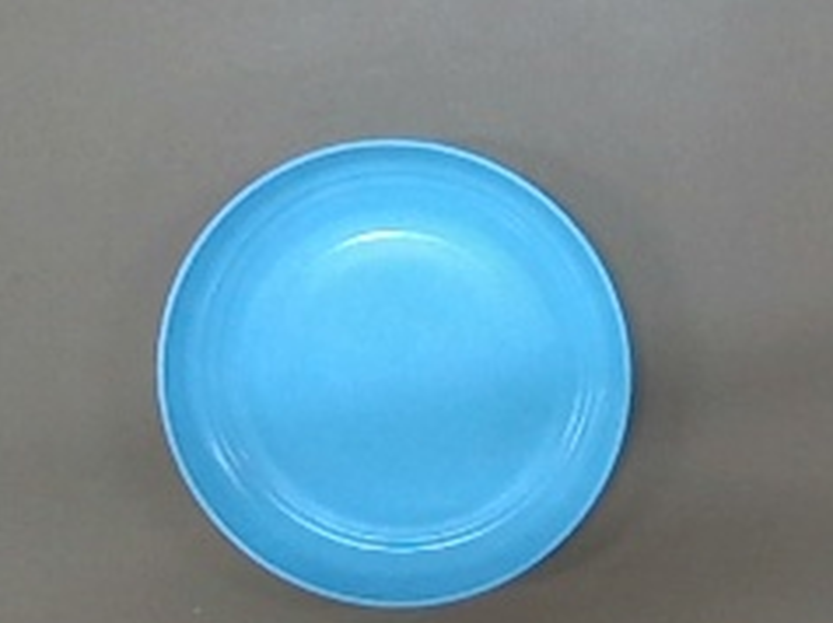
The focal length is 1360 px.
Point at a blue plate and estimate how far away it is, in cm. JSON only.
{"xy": [400, 372], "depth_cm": 58.2}
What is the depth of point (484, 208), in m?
0.569
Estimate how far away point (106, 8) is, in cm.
57.6
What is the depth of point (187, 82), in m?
0.578
